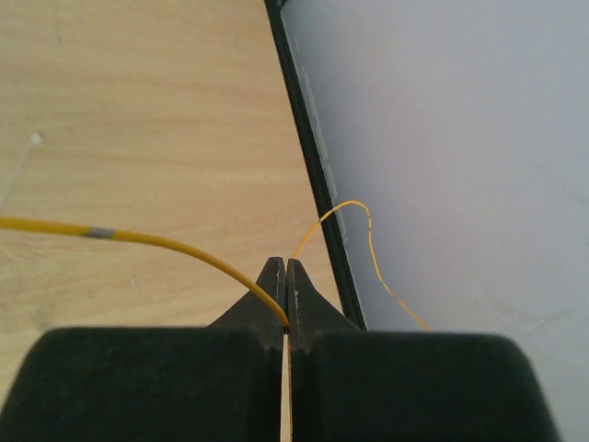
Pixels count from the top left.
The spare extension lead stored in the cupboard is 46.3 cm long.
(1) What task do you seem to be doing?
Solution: Handling a thin cable
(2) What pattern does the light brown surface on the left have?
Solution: Pale wood grain
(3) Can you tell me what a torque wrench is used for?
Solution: A torque wrench is used to tighten bolts or nuts to a set tightness.
(4) Taking 50cm as the threshold, is the surface at (85, 129) beyond it from the camera? Reply YES or NO.
Solution: NO.
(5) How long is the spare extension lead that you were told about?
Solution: The spare extension lead is 46.3 cm long.
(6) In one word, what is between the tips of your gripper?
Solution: Cable
